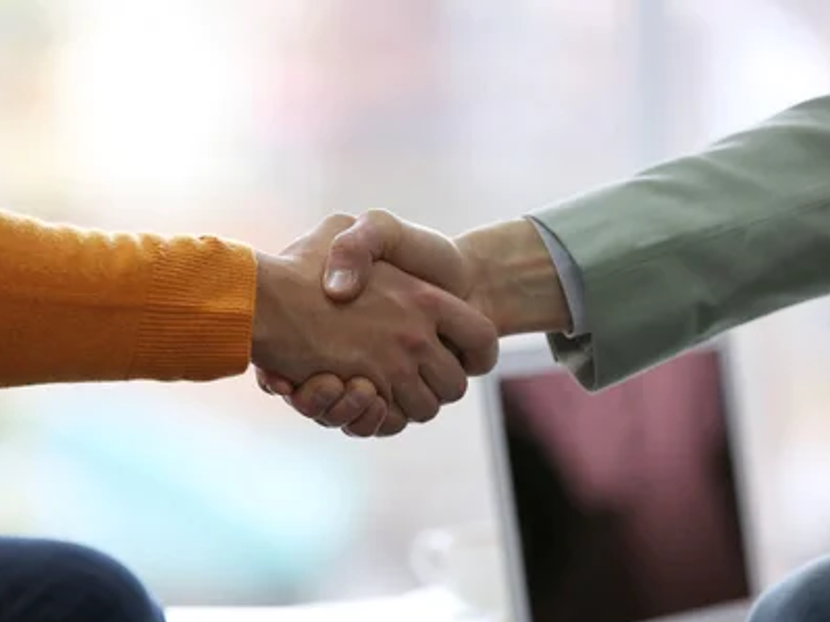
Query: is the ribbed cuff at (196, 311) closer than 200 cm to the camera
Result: yes
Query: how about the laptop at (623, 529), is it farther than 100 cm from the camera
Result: yes
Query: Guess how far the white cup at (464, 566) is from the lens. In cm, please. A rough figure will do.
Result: 193 cm
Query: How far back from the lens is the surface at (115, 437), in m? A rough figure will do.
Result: 2.08 m
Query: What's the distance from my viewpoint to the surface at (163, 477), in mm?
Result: 2093 mm
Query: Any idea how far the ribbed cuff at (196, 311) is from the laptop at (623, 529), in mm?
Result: 435 mm
